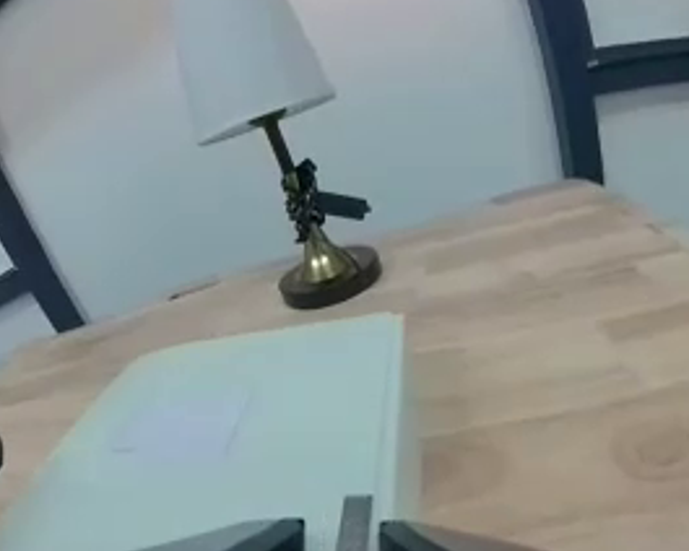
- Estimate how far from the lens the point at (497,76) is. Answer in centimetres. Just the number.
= 81
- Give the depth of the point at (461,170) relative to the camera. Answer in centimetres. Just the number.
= 90
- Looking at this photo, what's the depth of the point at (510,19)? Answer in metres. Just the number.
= 0.77
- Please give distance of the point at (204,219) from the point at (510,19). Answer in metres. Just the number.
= 0.88
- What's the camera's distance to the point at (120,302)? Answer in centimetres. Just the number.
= 119
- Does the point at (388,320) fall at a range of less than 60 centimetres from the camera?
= yes
